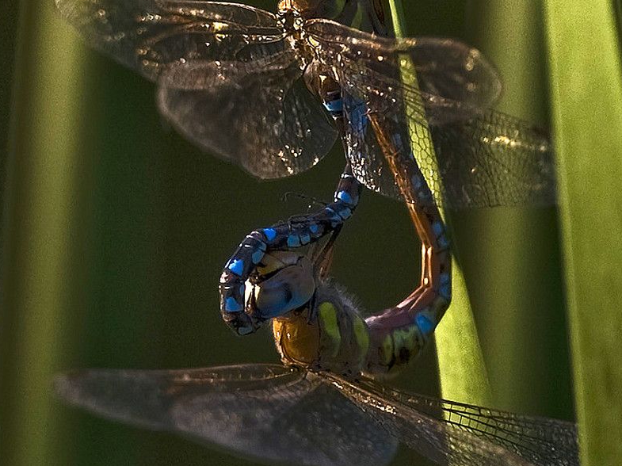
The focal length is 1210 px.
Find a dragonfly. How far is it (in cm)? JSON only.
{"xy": [334, 393], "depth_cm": 19.3}
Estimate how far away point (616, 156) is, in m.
0.163
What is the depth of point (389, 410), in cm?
19.0
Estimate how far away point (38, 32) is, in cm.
22.5
